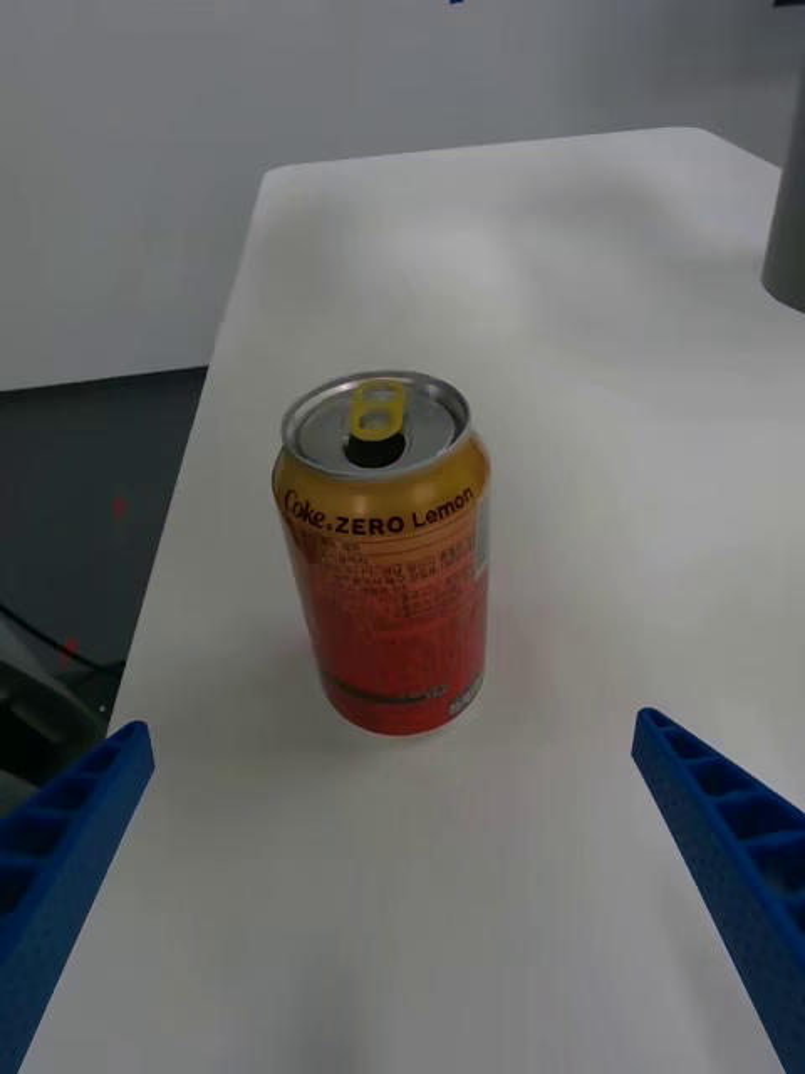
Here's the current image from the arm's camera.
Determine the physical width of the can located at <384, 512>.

6.0 centimetres, roughly.

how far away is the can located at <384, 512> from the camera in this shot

About 17.3 centimetres from the camera.

